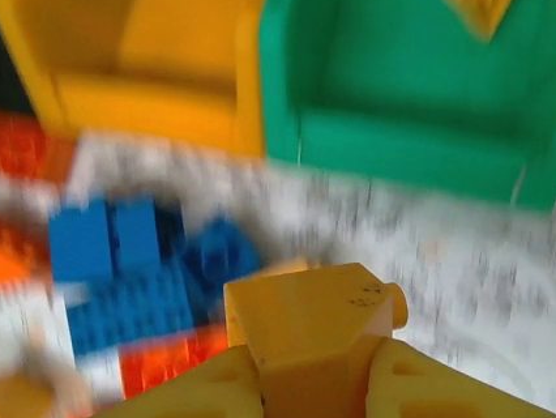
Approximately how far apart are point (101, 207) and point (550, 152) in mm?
196

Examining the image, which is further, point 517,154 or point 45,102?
point 45,102

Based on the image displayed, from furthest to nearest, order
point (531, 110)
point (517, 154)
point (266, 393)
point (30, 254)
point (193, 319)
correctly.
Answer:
point (30, 254)
point (193, 319)
point (531, 110)
point (517, 154)
point (266, 393)

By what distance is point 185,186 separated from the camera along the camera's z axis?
27.2 centimetres

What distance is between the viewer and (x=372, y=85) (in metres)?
0.249

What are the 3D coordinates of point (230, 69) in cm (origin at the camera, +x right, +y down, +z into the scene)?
(-2.5, -7.4, 27.0)

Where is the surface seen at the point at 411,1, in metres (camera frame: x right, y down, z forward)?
(0.068, -0.105, 0.249)

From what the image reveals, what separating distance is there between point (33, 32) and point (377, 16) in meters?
0.164

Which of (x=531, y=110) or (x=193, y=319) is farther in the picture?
(x=193, y=319)

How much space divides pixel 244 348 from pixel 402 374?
0.088 ft

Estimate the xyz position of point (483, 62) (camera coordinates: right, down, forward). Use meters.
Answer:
(0.099, -0.071, 0.237)

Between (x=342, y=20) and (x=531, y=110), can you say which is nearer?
(x=531, y=110)

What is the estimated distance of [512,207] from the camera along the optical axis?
0.201 meters

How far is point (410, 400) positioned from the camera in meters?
0.072

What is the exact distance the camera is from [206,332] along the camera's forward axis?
0.241 metres

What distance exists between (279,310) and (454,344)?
6.38 inches

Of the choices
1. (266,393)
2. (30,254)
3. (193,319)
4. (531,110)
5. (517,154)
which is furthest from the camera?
(30,254)

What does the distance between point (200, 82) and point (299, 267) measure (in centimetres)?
11.4

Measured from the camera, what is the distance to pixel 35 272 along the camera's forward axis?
0.258 meters

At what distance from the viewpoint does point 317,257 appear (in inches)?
9.82

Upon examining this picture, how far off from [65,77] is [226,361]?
205 millimetres

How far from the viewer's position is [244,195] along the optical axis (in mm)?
263

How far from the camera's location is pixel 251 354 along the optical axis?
0.080 metres
